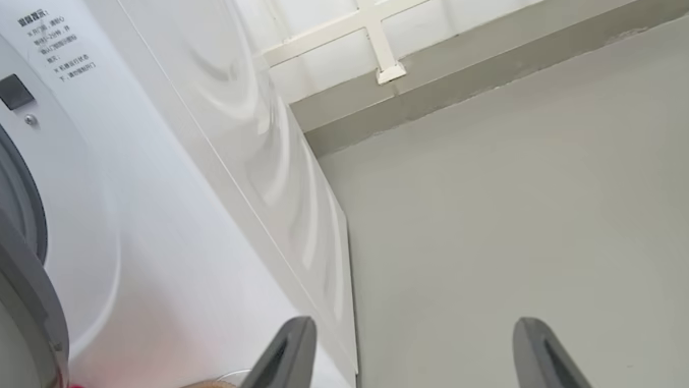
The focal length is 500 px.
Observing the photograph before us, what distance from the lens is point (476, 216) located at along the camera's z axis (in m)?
0.801

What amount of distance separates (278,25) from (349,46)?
0.175 metres

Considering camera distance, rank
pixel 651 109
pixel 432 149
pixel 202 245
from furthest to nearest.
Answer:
pixel 432 149, pixel 651 109, pixel 202 245

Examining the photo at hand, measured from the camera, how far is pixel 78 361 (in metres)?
0.534

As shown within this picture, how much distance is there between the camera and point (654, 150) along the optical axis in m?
0.739

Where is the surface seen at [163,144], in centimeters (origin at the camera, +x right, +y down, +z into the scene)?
(-14.5, -3.9, 42.2)

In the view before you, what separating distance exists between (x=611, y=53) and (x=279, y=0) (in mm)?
756

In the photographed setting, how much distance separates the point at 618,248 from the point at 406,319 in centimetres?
29.8

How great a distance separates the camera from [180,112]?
444 mm

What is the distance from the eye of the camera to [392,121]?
1.212 metres

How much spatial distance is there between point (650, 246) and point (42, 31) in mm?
660

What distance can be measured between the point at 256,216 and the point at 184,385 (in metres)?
0.216

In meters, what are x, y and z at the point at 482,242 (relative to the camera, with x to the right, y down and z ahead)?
(0.211, 0.075, 0.742)

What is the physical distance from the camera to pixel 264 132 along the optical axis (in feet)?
2.126

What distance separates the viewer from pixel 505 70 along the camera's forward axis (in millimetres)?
1159

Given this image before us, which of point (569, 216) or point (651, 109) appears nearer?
point (569, 216)

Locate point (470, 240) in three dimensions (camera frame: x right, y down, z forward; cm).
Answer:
(19.7, 7.3, 75.9)

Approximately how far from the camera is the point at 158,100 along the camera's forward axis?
16.52 inches

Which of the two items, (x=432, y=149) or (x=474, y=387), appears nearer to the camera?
(x=474, y=387)

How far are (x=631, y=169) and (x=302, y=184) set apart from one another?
1.639ft

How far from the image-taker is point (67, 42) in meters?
0.382

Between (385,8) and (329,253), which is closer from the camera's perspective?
(329,253)

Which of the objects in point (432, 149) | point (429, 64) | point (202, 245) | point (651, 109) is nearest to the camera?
point (202, 245)
